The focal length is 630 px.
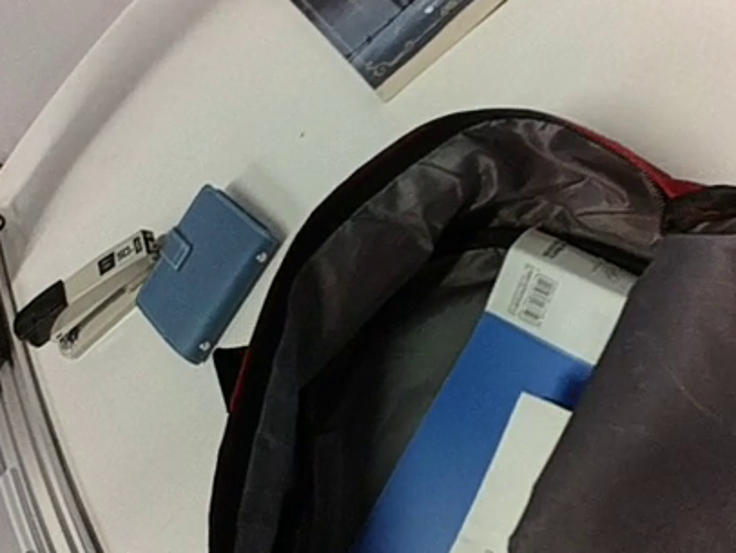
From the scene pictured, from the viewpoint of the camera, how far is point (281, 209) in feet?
1.403

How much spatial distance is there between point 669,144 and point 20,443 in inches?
22.21

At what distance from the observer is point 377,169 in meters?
0.292

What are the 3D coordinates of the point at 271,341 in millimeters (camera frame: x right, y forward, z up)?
(-43, 276, -29)

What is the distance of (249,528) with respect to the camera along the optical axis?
10.19 inches

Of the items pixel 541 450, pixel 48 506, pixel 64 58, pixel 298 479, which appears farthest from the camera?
pixel 64 58

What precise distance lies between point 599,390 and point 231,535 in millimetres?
168

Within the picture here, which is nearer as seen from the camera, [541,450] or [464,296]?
[541,450]

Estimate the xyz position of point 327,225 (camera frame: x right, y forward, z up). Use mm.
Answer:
(-19, 292, 24)

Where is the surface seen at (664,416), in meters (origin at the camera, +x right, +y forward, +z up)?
(0.092, 0.176, -0.044)

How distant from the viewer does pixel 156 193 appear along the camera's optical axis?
19.63 inches

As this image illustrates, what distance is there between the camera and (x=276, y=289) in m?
0.283

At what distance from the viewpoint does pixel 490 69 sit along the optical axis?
0.380 metres

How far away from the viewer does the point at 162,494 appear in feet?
1.372

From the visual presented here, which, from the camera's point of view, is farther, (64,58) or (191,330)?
(64,58)

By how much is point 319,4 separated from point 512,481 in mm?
366

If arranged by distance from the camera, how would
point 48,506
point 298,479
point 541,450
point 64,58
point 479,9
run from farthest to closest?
point 64,58 → point 48,506 → point 479,9 → point 298,479 → point 541,450

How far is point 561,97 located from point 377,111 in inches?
4.87

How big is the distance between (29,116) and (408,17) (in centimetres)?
51.2

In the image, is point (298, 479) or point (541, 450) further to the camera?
point (298, 479)

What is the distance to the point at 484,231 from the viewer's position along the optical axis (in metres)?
0.325

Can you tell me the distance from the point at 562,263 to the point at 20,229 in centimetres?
55.7

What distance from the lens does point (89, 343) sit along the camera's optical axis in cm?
49.1
